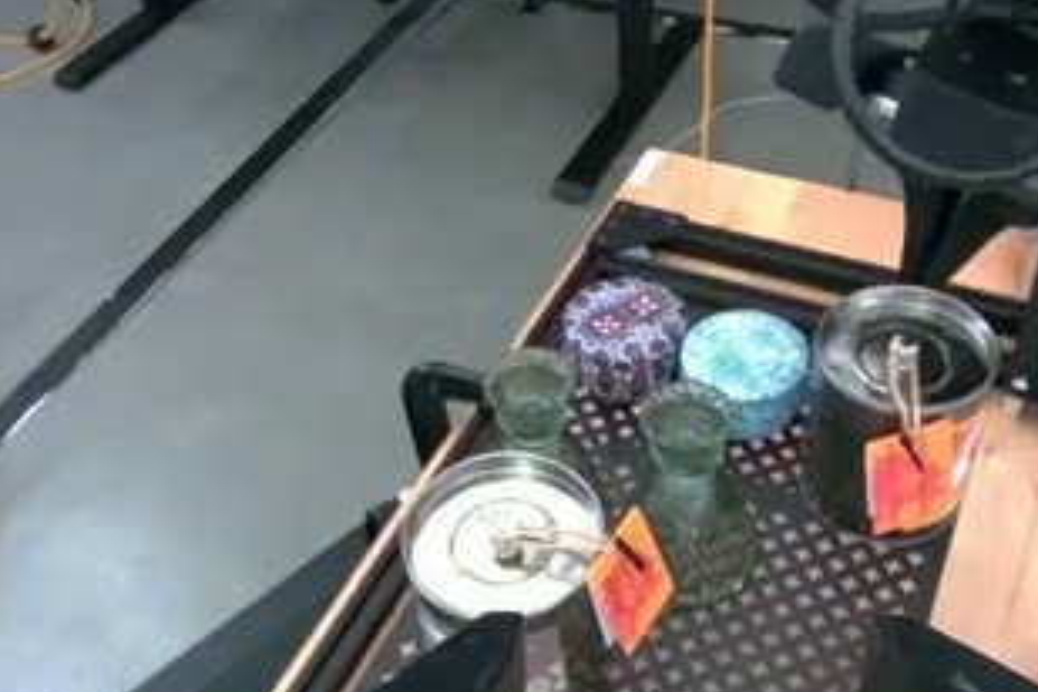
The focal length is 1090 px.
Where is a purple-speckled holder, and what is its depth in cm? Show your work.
Position in the image: (623, 324)
Edge pixels: (566, 339), (680, 339)
Apparent span = 680 − 566 = 114 px
Physical span ≈ 5.6 cm
Depth = focal length × physical span ÷ apparent span = 1090 × 5.6 ÷ 114 = 53.5 cm
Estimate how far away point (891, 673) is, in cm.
9.7
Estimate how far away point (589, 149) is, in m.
2.378
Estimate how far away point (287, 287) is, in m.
2.131
